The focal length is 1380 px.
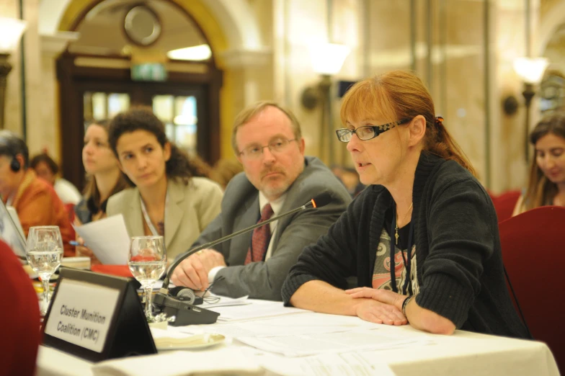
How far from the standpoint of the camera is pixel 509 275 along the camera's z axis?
4273mm

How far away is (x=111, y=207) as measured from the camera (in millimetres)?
7057

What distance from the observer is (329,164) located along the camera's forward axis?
17.0 metres

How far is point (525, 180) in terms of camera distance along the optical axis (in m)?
18.2

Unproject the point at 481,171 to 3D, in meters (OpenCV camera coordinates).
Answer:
(2.54, -0.22, 17.60)

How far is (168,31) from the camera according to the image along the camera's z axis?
1695 centimetres

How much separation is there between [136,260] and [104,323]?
0.76 metres

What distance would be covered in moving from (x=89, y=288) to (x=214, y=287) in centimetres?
201

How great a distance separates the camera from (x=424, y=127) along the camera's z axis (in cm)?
391

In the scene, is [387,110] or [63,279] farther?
[387,110]

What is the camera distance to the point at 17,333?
6.62 ft

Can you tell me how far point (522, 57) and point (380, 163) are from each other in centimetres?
1432

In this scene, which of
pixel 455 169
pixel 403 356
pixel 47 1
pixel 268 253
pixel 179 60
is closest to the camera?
pixel 403 356

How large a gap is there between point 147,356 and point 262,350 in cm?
46

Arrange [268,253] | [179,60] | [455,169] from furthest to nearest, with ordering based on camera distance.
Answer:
1. [179,60]
2. [268,253]
3. [455,169]

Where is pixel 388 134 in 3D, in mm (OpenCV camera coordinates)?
(298, -150, 3862)

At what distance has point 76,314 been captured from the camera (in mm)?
2856

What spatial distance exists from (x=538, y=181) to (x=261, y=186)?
2.65 m

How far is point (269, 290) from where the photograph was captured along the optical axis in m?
4.62

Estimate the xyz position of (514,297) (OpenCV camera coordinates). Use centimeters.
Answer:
(64, 30, 379)

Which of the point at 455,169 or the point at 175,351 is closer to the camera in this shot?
the point at 175,351

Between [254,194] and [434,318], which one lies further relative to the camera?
[254,194]

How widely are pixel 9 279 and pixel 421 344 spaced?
111cm
